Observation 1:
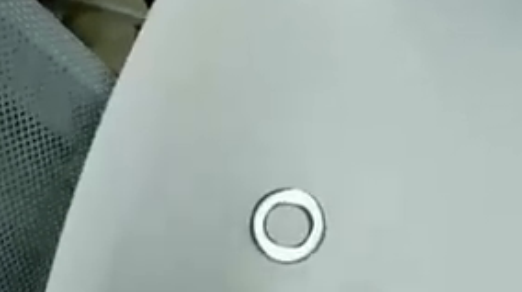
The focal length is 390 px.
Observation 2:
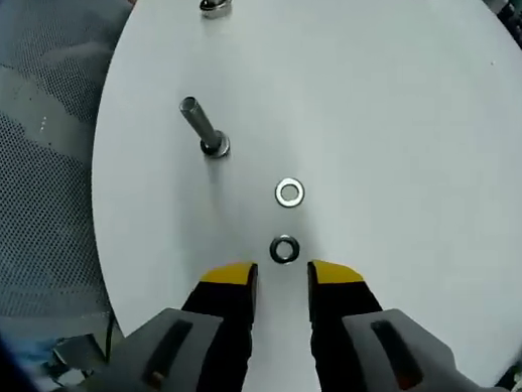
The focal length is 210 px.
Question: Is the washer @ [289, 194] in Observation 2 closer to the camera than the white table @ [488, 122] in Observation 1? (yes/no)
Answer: yes

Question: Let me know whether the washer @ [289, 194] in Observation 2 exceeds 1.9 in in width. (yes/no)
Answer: no

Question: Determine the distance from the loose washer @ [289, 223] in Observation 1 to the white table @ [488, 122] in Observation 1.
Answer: 5.9 in

